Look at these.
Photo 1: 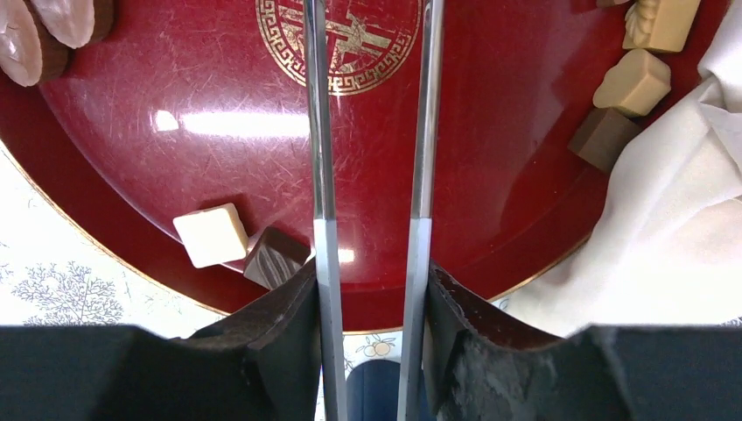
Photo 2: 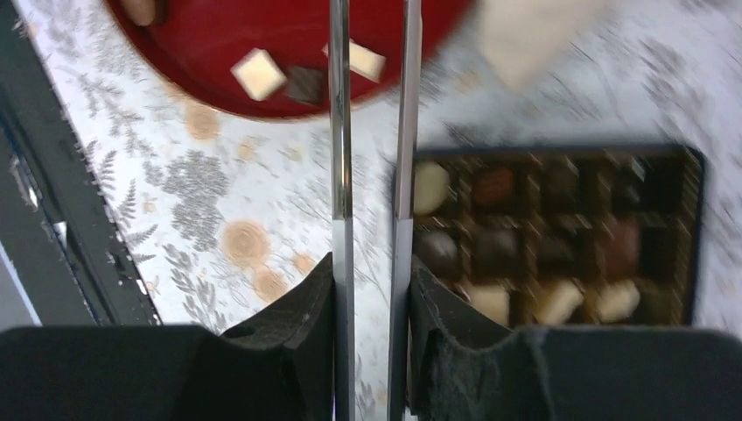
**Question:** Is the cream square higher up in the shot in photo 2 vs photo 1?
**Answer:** yes

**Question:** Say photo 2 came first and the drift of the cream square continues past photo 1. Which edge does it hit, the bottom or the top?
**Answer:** the bottom

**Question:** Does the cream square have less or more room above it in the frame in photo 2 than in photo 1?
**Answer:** less

